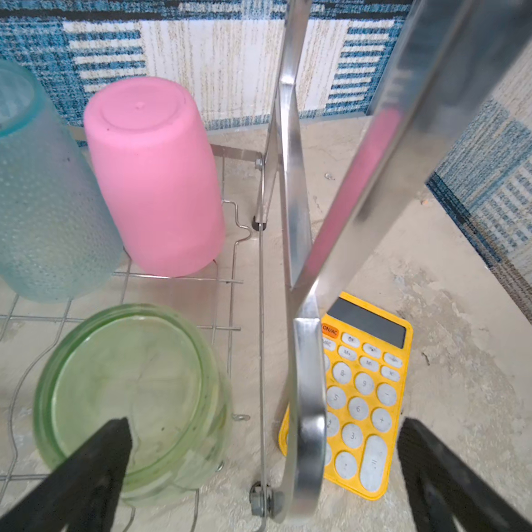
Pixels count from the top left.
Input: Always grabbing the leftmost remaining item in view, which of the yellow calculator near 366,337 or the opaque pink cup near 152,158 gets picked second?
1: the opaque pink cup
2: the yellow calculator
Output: 2
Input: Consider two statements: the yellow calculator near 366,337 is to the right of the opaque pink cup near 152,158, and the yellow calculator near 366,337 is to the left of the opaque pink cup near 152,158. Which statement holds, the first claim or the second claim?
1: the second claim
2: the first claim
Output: 2
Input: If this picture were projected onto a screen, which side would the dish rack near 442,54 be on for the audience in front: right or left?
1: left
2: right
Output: 2
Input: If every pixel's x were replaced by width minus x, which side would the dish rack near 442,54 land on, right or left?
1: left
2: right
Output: 1
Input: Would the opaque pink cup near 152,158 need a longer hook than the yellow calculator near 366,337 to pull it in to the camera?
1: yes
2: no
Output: 2
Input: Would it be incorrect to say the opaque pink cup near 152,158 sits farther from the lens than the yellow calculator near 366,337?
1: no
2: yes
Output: 2
